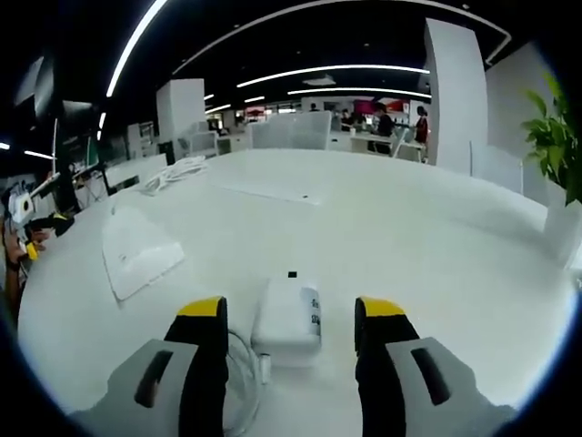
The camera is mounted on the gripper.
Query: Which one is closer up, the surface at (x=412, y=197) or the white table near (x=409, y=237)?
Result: the white table near (x=409, y=237)
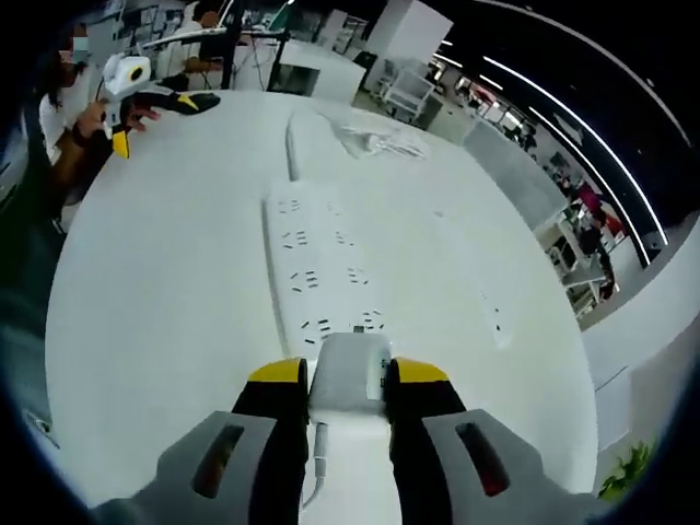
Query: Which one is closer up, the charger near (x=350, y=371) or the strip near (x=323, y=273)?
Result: the charger
